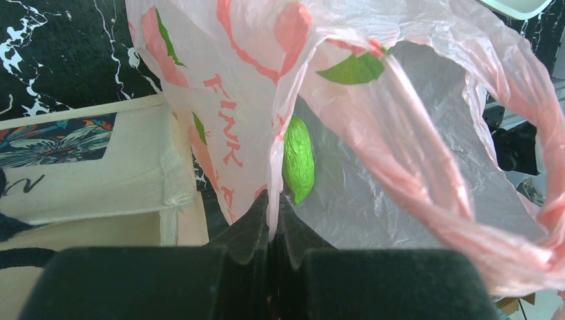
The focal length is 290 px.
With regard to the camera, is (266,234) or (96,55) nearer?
(266,234)

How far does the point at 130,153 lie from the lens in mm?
200

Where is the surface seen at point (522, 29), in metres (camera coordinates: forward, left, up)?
(0.504, -0.435, 0.236)

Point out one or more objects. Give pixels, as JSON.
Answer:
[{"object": "bumpy green vegetable", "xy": [298, 160]}]

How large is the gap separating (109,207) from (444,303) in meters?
0.15

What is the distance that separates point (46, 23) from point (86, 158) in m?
0.17

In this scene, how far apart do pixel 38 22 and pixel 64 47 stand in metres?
0.03

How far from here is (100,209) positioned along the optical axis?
142 millimetres

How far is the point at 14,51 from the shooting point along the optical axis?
0.880 ft

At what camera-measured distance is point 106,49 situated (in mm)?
294

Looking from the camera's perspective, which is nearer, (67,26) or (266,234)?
(266,234)

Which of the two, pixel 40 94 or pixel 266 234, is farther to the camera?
pixel 40 94

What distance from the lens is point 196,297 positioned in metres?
0.03

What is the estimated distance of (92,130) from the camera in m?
0.24

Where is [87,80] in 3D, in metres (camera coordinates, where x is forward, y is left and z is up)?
(0.298, 0.199, 0.086)

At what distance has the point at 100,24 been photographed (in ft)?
0.93

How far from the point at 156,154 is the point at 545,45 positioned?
72.9 centimetres

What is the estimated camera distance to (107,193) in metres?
0.15
